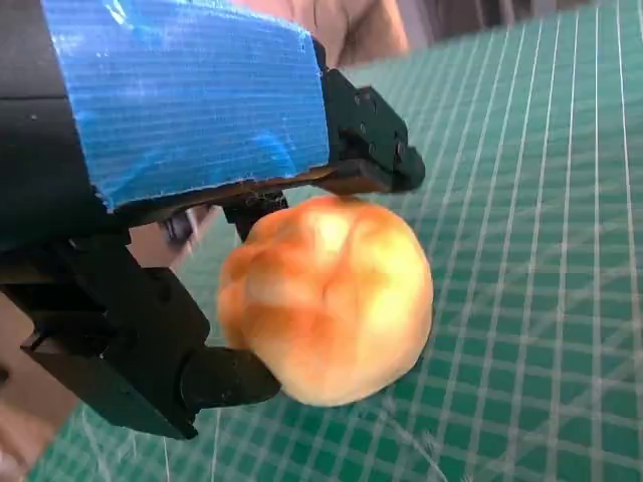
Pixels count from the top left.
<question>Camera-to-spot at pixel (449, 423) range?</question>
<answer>roughly 11.9 cm</answer>
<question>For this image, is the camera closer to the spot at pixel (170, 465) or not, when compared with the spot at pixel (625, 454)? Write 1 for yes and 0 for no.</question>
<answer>0</answer>
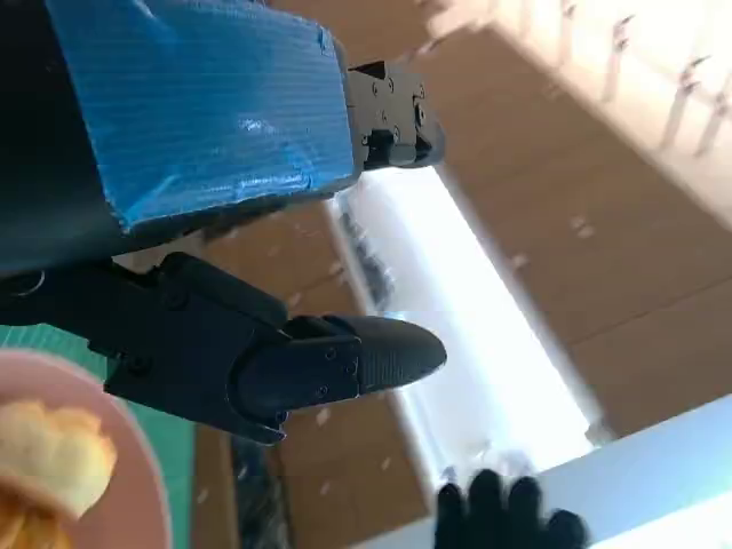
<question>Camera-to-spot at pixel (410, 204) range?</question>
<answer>roughly 273.8 cm</answer>
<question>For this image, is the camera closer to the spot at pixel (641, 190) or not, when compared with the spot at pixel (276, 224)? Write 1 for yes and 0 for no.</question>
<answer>1</answer>
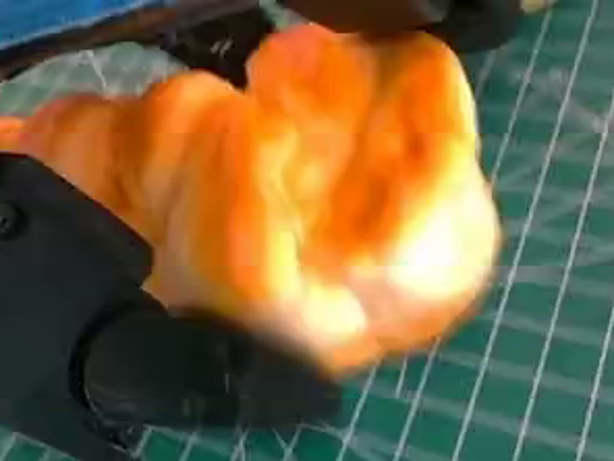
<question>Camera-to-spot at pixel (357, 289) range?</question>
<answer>roughly 12.1 cm</answer>
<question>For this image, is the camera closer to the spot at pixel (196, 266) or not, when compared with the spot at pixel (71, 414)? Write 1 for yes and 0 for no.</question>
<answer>0</answer>
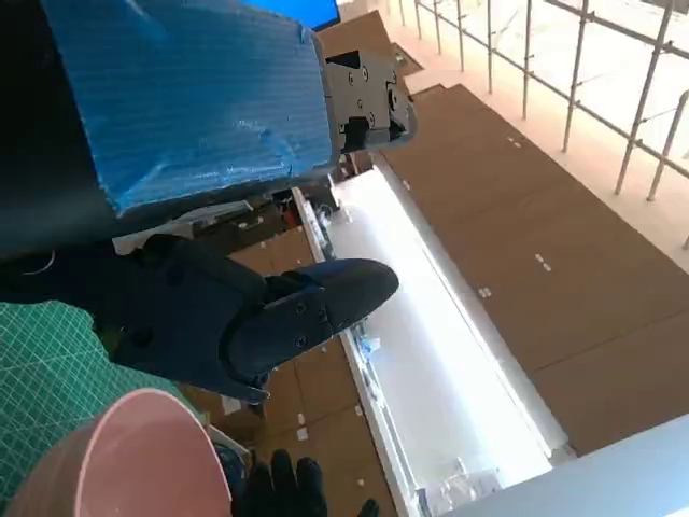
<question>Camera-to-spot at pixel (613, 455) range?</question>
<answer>roughly 87.4 cm</answer>
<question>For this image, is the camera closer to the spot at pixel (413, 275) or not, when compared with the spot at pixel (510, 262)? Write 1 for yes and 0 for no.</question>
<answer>0</answer>
